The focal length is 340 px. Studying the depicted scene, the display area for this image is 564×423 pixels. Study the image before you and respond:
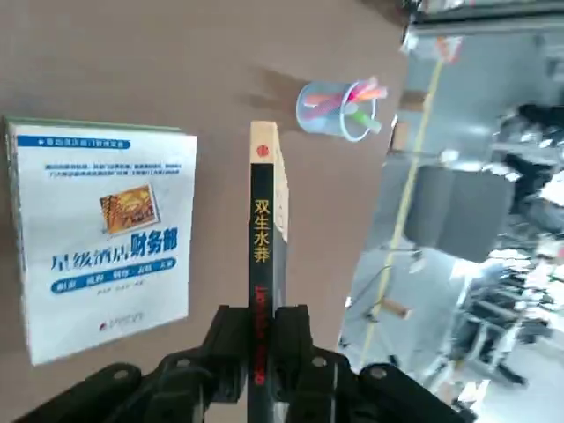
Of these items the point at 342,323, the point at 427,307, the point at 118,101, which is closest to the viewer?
the point at 118,101

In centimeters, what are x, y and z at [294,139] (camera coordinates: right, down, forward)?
(1.7, -12.9, 58.2)

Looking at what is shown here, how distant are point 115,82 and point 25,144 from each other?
11.8 cm

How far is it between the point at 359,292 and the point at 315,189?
7.403 ft

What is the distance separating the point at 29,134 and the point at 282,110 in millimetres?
348

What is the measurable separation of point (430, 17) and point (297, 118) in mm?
402

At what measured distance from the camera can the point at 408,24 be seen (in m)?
0.728

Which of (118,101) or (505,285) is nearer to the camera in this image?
(118,101)

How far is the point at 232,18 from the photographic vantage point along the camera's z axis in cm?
43.5

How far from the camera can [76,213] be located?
32.8 centimetres

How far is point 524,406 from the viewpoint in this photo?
496.3 cm

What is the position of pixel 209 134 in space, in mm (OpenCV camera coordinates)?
(-102, -109, 461)

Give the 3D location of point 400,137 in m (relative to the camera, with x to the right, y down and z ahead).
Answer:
(0.855, -0.571, 2.511)

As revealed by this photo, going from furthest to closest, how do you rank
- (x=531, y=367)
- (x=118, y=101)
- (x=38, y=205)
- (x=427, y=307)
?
(x=531, y=367) > (x=427, y=307) > (x=118, y=101) > (x=38, y=205)

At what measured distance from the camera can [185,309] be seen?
0.456 meters

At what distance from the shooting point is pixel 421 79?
8.522ft

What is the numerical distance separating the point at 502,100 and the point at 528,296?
336.5 cm

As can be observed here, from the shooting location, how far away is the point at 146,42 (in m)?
0.371

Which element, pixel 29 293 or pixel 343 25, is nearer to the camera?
pixel 29 293

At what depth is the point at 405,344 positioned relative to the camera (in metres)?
4.002

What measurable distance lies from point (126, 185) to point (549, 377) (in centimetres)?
695.6

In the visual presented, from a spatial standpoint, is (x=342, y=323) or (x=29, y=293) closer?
(x=29, y=293)

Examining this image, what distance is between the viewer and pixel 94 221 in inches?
13.51
